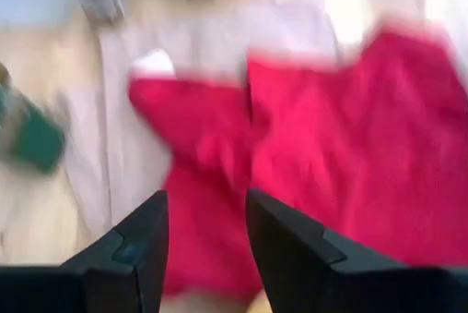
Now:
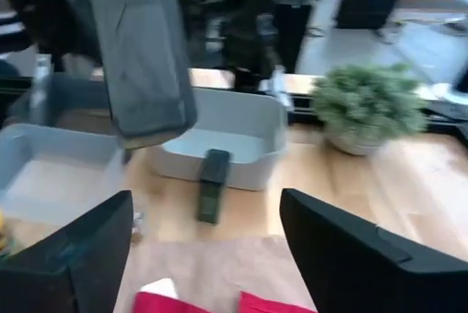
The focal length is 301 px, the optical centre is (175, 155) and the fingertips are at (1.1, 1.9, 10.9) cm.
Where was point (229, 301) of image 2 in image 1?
[234, 64]
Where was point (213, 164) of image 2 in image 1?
out of view
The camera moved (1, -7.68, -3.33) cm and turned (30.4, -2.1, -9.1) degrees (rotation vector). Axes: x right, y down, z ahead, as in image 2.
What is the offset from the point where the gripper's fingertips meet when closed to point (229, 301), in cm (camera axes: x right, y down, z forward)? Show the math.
Same point in image 1: (234, 64)
Lens distortion: small
Corrected for the turn = (234, 64) rotated by (-30.4, 2.1, 9.1) degrees = (246, 239)
Disparity in y = 239 − 301 = -62 px
Pixels from centre = 239 − 155 = 84 px
Depth = (focal length × move down − pixels from centre × move ahead) ÷ disparity = (301 × (-7.68) − 84 × (-3.33)) ÷ (-62) = (-2311.68 − (-279.72)) ÷ (-62) = -2031.96 ÷ (-62) = 32.8 cm
Right of the camera = (x − centre x) × depth ÷ focal length = (229 − 175) × 32.8 ÷ 301 = 5.9 cm
Down from the camera = (y − centre y) × depth ÷ focal length = (301 − 155) × 32.8 ÷ 301 = 15.9 cm
Offset = (right, down, depth) − fingertips = (5.9, 15.9, 32.8) − (1.1, 1.9, 10.9) = (4.8, 14.0, 21.9) cm
Would the fingertips close on that exact spot? no
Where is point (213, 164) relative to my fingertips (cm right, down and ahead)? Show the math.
Same point in image 1: out of view, so can't triangulate
Estimated depth ≈ 37.0 cm
Right of the camera = (x − centre x) × depth ÷ focal length = (213 − 175) × 37.0 ÷ 301 = 4.7 cm
Down from the camera = (y − centre y) × depth ÷ focal length = (164 − 155) × 37.0 ÷ 301 = 1.1 cm
Offset = (right, down, depth) − fingertips = (4.7, 1.1, 37.0) − (1.1, 1.9, 10.9) = (3.6, -0.8, 26.1) cm
Would the fingertips close on that exact spot? no
